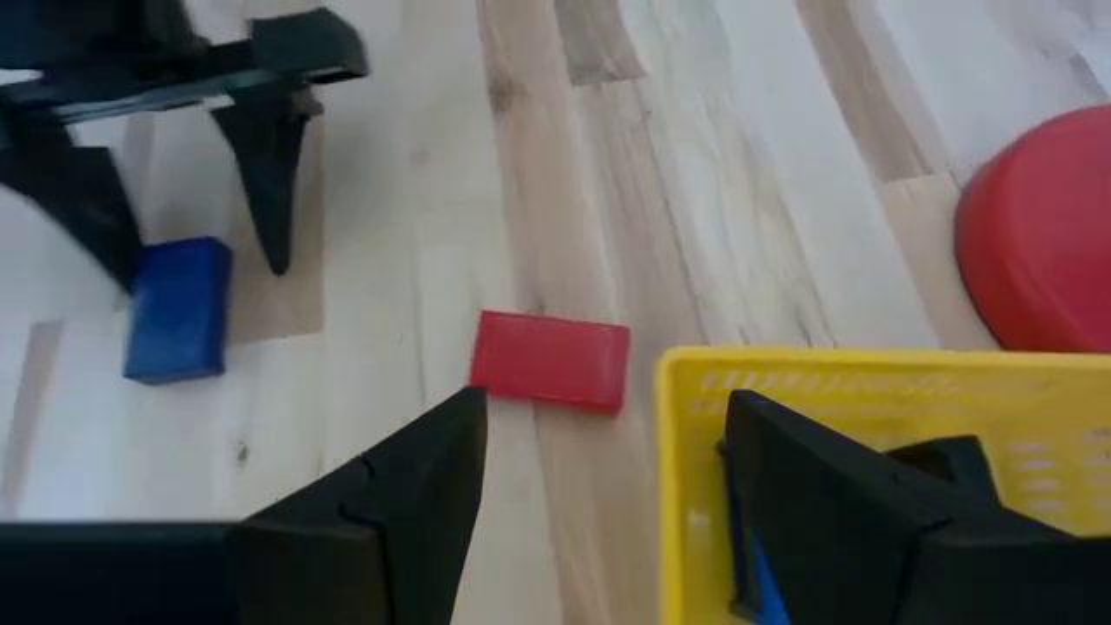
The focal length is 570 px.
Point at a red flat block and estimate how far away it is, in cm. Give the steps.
Pixel: (551, 361)
Edges: (473, 353), (627, 371)
Apparent size = √((627 - 473)² + (371 - 353)²) = 155 px
Real size ≈ 6.2 cm
Distance = focal length × real size / apparent size = 570 × 6.2 / 155 = 22.8 cm
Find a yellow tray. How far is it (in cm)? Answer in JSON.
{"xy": [868, 408], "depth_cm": 20.6}
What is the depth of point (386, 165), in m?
0.282
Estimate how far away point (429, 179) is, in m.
0.278
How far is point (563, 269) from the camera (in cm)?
25.7
